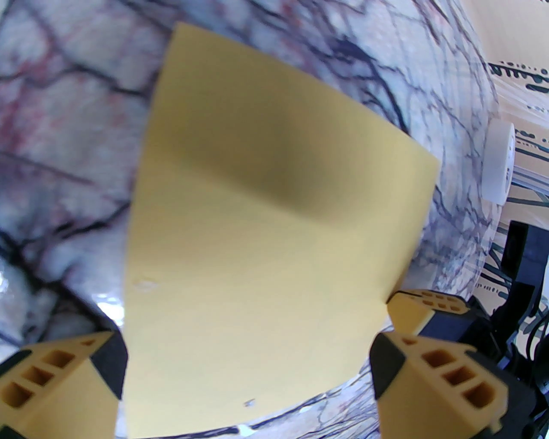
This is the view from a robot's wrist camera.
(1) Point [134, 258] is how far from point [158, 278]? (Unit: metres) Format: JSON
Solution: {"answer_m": 0.01}
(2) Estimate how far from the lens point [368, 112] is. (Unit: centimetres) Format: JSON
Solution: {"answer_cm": 12}
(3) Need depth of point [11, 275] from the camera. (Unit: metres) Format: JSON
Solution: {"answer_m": 0.06}
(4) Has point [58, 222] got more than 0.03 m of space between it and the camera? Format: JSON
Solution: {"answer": true}
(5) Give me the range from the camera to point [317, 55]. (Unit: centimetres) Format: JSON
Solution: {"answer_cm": 10}
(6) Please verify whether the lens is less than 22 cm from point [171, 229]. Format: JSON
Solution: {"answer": true}
